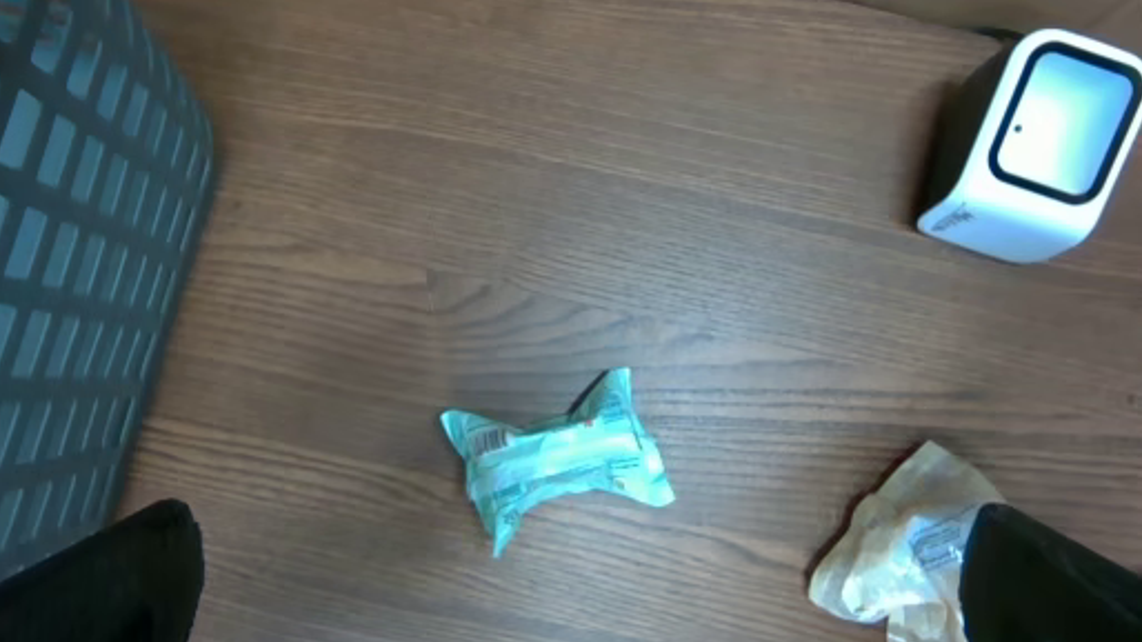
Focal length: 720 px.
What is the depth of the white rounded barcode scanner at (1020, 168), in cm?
41.7
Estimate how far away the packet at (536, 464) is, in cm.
41.5
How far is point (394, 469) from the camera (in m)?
0.440
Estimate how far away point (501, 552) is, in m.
0.436
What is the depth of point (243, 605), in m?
0.422
